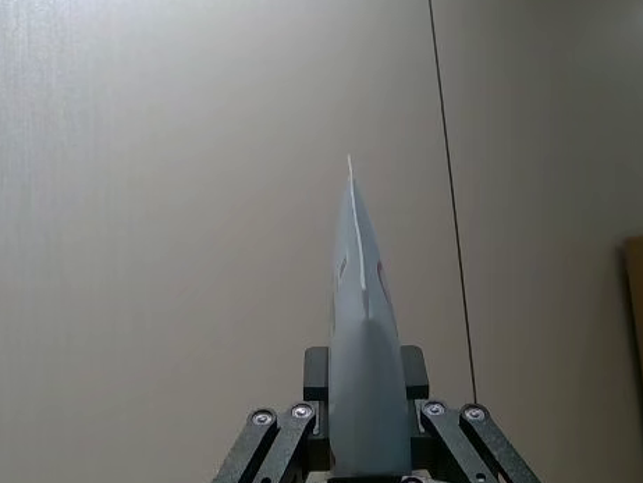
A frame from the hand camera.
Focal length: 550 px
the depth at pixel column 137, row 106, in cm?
About 42.4 centimeters from the camera.
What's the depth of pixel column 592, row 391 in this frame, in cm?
Its depth is about 79.4 centimeters.
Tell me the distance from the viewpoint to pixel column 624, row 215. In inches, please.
That's 38.3 inches.
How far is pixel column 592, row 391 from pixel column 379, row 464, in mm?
Best guess: 782 millimeters.
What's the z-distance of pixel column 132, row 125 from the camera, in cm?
The camera is 41.9 centimeters from pixel column 132, row 125.
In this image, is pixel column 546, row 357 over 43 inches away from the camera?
No
